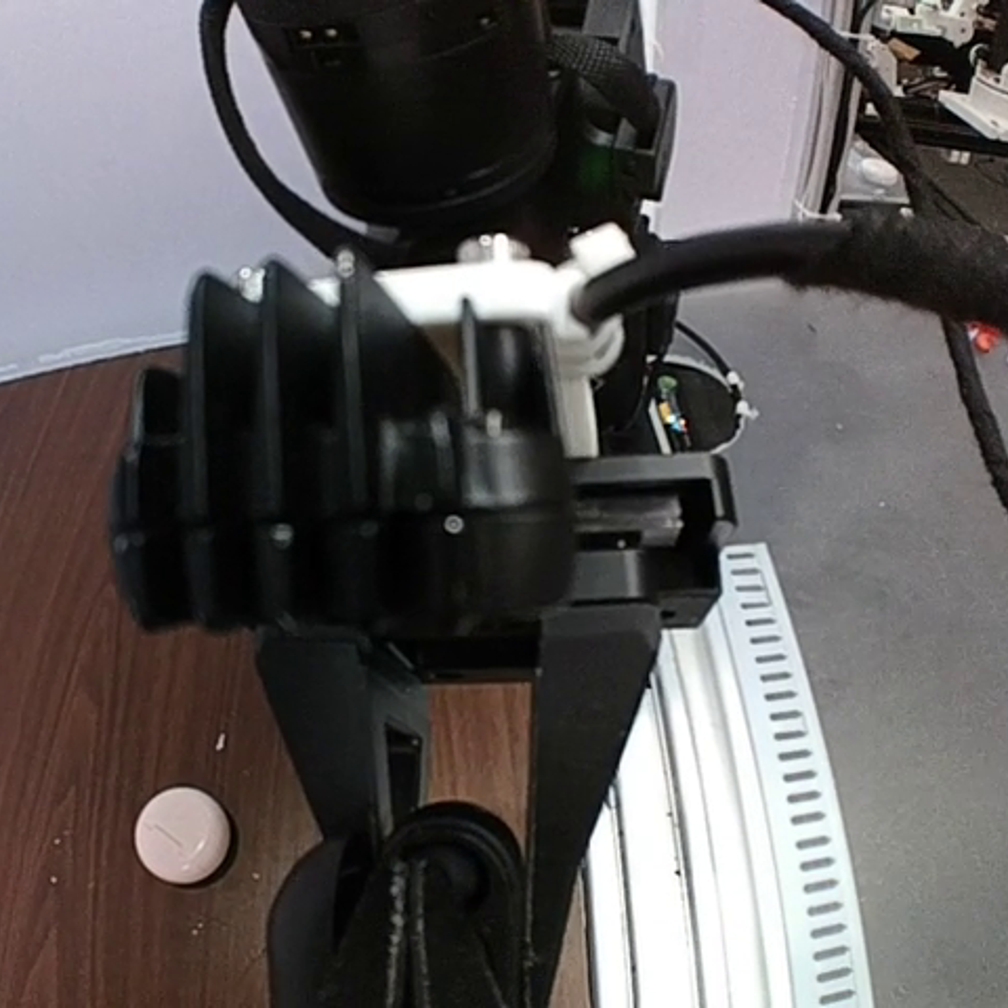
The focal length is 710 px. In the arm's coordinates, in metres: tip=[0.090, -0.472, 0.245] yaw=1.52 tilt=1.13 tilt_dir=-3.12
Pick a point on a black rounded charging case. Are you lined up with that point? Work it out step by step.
Black rounded charging case: pixel (311, 925)
Going straight down, the gripper lands at: (496, 979)
Gap right in the image ≈ -0.015 m
Gap up in the image ≈ -0.006 m (as if seen from straight overhead; perspective puts the point's pixel above the landing spot)
Image right, in the arm's axes = (cos(yaw), sin(yaw)) = (cos(1.52), sin(1.52)) = (0.051, 0.999)
Image up, in the arm's axes = (-sin(yaw), cos(yaw)) = (-0.999, 0.051)
Move = gap right · image right + gap up · image up = -0.015 · (0.051, 0.999) + (-0.006) · (-0.999, 0.051) = (0.005, -0.015) m
Goal = tip + move = (0.090, -0.472) + (0.005, -0.015) = (0.095, -0.487) m
Length of the move = √(0.005² + (-0.015)²) = 0.016 m
Lined up (within 0.02 m)? 0.016 < 0.02, so yes
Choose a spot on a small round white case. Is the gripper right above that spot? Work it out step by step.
Small round white case: pixel (185, 834)
Going straight down, the gripper lands at: (496, 979)
Gap right in the image ≈ -0.145 m
Gap up in the image ≈ 0.066 m
Image right, in the arm's axes = (cos(yaw), sin(yaw)) = (cos(1.52), sin(1.52)) = (0.051, 0.999)
Image up, in the arm's axes = (-sin(yaw), cos(yaw)) = (-0.999, 0.051)
Move = gap right · image right + gap up · image up = -0.145 · (0.051, 0.999) + 0.066 · (-0.999, 0.051) = (-0.073, -0.141) m
Goal = tip + move = (0.090, -0.472) + (-0.073, -0.141) = (0.017, -0.613) m
Length of the move = √((-0.073)² + (-0.141)²) = 0.159 m
Lined up (within 0.02 m)? 0.159 ≥ 0.02, so no
